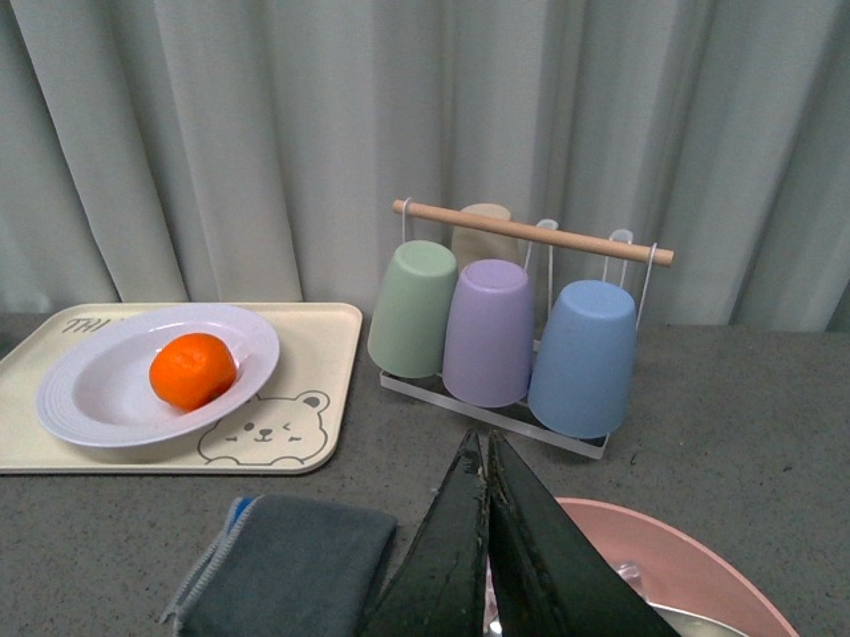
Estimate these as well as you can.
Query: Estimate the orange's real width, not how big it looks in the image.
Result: ~0.077 m
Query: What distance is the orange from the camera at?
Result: ~0.487 m
